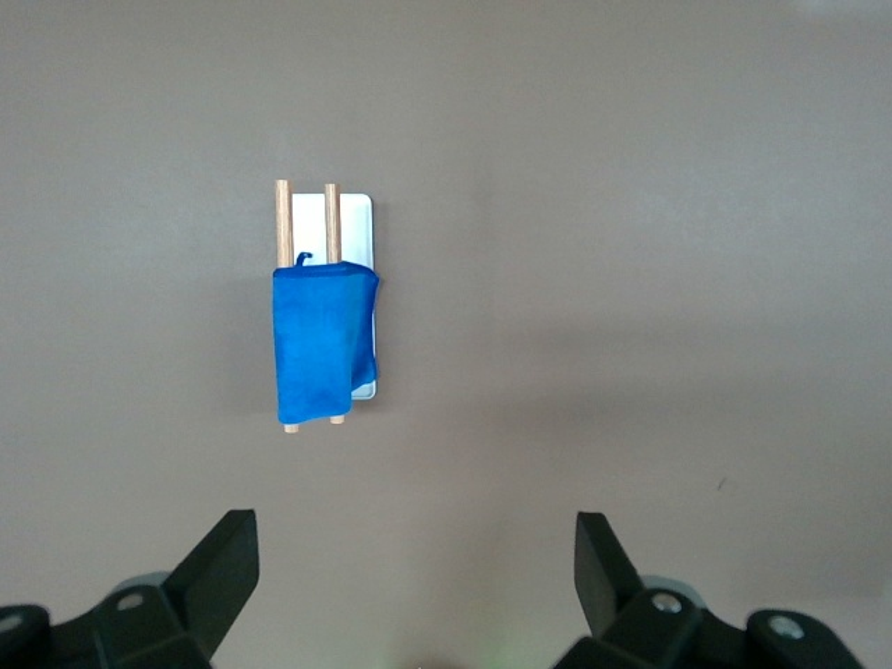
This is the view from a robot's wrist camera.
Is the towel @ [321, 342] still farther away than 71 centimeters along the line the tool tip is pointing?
No.
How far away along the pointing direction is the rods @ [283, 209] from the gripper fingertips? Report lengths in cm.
Something like 34.6 centimeters.
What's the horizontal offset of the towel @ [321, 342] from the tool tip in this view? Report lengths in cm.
It's 11.6 centimeters to the left.
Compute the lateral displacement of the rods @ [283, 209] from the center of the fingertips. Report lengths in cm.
Probably 14.4 centimeters to the left.
